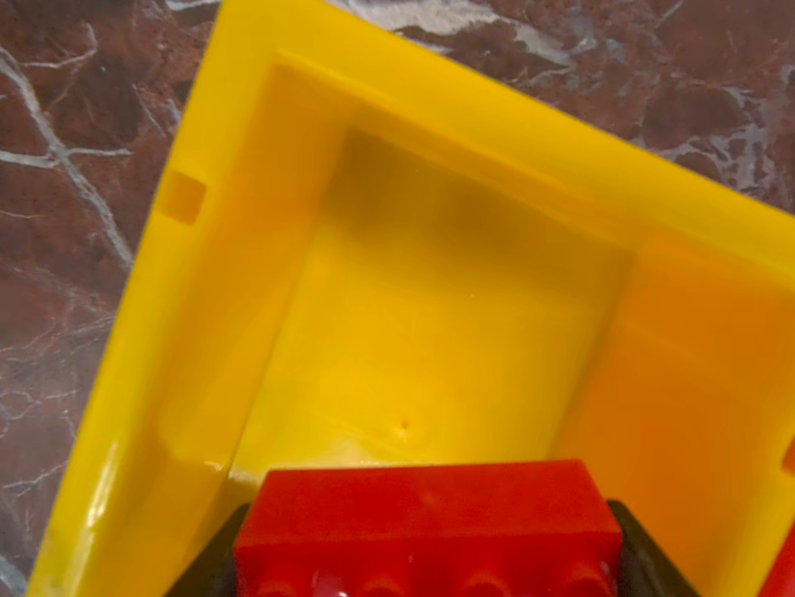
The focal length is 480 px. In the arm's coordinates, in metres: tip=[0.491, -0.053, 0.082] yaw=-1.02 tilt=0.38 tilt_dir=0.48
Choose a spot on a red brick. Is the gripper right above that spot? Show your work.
Red brick: at (427, 529)
Where the gripper would land: (426, 537)
Error right in the image ≈ -0.001 m
Error up in the image ≈ 0.018 m
Image right, in the arm's axes = (cos(yaw), sin(yaw)) = (cos(-1.02), sin(-1.02)) = (0.523, -0.852)
Image up, in the arm's axes = (-sin(yaw), cos(yaw)) = (0.852, 0.523)
Move = error right × image right + error up × image up = -0.001 × (0.523, -0.852) + 0.018 × (0.852, 0.523) = (0.015, 0.010) m
Target = tip + move = (0.491, -0.053) + (0.015, 0.010) = (0.506, -0.043) m
Distance to move = √(0.015² + 0.010²) = 0.018 m
Lined up (within 0.02 m)? 0.018 < 0.02, so yes
